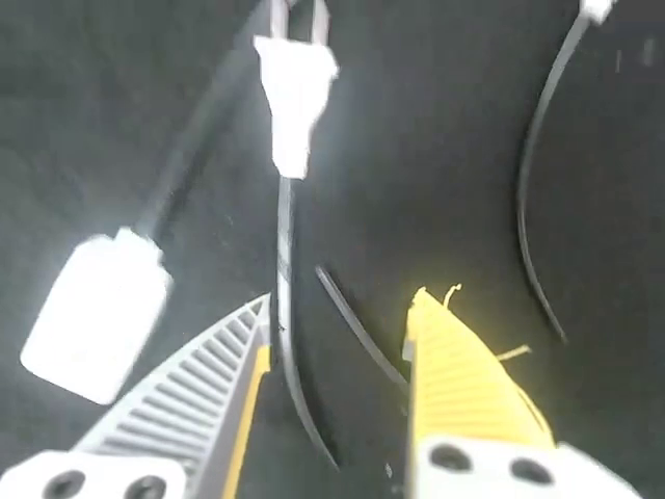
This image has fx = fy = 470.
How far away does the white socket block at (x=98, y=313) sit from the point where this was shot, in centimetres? 16.2 centimetres.
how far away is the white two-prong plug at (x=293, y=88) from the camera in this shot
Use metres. 0.153 metres.
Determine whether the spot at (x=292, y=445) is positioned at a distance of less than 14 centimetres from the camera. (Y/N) N.
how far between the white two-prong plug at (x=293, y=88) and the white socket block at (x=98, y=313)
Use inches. 3.9 inches.
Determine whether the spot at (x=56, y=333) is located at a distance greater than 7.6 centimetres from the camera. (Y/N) Y.
